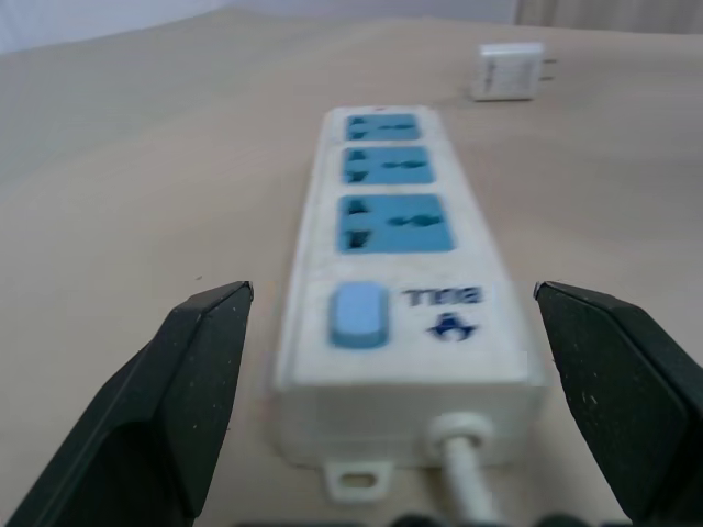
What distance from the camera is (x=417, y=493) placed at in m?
0.10

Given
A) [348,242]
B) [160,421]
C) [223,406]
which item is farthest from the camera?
[348,242]

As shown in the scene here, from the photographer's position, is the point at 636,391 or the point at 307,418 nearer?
the point at 636,391

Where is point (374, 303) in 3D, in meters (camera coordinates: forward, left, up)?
(0.098, -0.005, -0.009)

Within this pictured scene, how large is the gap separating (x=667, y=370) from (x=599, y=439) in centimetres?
2.0

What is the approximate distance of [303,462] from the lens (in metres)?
0.10

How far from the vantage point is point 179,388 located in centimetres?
6.3

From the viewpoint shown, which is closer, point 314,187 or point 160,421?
point 160,421

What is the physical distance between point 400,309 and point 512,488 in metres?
0.05

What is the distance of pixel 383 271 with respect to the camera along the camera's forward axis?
4.35 inches

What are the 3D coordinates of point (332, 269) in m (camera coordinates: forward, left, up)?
(0.111, 0.005, -0.001)

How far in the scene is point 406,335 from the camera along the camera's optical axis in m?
0.09

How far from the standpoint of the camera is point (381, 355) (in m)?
0.09

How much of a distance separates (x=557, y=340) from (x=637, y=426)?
0.03 meters

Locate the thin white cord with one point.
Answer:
(464,477)

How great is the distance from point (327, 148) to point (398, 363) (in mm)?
115

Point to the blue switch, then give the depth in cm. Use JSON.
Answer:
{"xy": [359, 316], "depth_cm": 9.4}

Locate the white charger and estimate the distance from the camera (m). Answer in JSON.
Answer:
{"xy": [505, 70], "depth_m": 0.296}

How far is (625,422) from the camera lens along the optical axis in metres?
0.07

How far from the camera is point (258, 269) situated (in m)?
0.17
